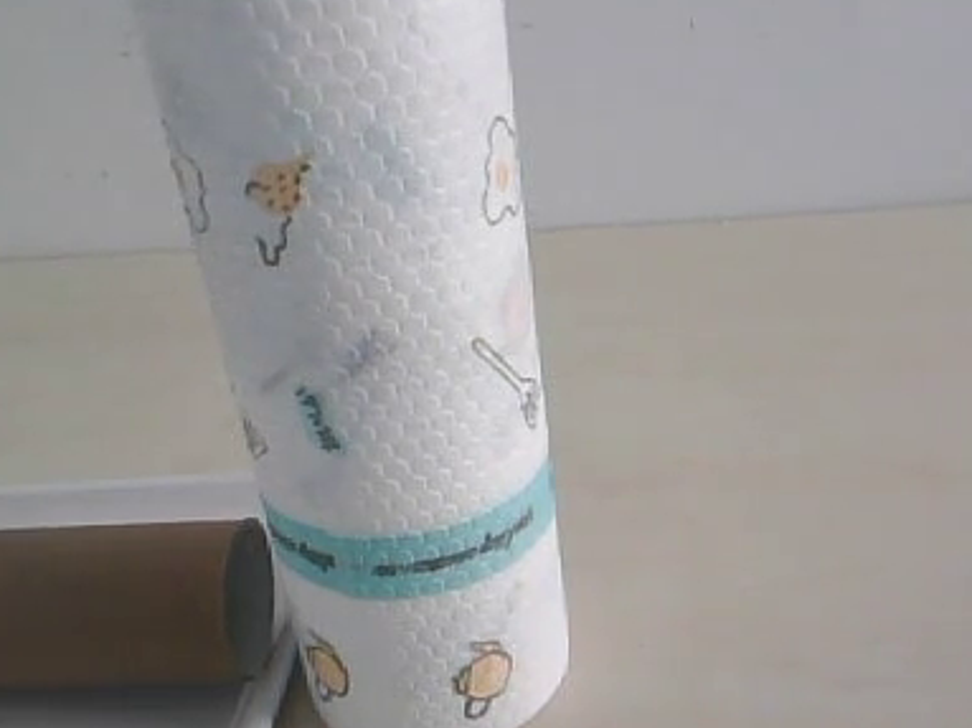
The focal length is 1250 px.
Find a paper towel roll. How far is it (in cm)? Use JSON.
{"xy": [331, 79], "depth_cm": 25.7}
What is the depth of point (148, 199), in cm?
68.5
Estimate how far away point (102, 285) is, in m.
0.677
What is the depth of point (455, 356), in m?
0.300
